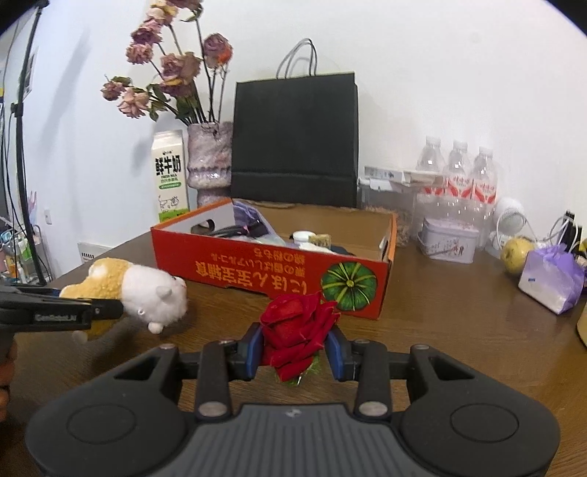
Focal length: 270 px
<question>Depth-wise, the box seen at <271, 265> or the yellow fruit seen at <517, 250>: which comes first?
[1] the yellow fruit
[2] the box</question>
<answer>2</answer>
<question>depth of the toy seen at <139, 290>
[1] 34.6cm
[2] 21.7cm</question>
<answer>2</answer>
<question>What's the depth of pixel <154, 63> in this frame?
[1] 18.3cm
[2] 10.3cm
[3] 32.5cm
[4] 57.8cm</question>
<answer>4</answer>
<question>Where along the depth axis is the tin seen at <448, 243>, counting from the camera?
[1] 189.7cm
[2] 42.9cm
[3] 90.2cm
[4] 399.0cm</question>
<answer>2</answer>
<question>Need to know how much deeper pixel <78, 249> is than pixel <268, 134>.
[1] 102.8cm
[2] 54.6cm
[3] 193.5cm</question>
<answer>2</answer>
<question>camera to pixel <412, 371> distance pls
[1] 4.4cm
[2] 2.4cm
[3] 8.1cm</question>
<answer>3</answer>
